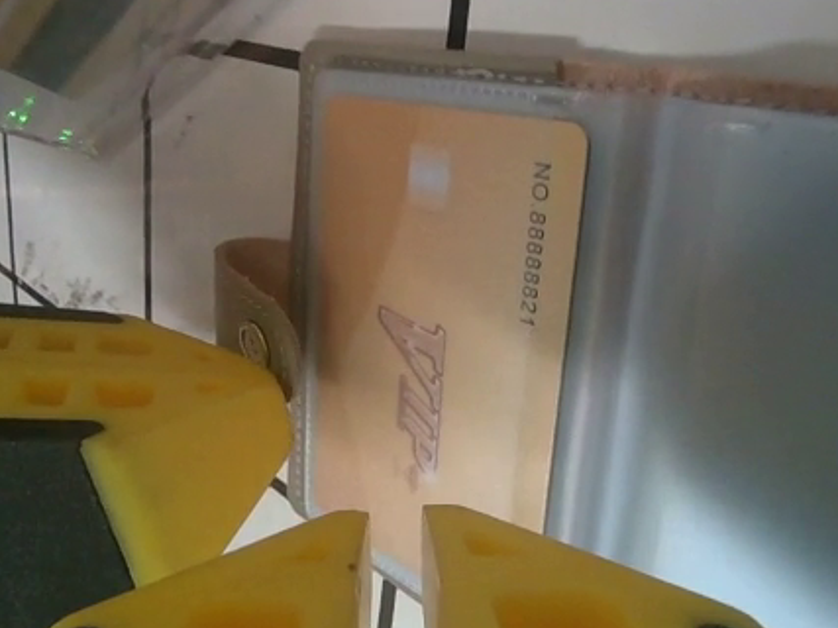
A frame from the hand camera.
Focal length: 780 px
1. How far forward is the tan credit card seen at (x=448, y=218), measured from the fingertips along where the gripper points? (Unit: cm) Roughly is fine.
5
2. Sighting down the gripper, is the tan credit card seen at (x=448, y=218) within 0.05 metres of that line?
yes
